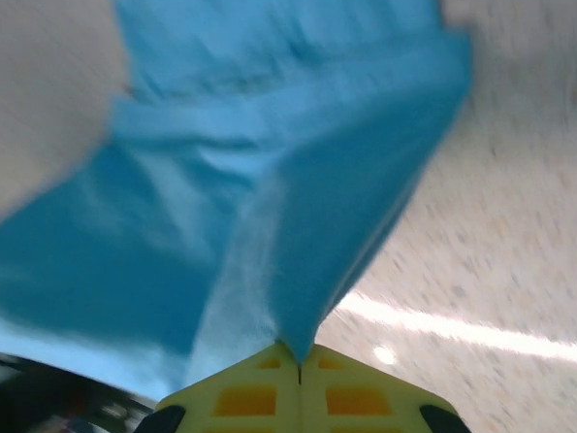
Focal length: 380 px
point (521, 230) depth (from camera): 17.8 centimetres
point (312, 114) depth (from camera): 20.2 centimetres
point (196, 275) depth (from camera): 19.5 centimetres
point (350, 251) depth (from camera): 13.0 centimetres
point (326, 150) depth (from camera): 18.8 centimetres
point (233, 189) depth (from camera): 22.5 centimetres
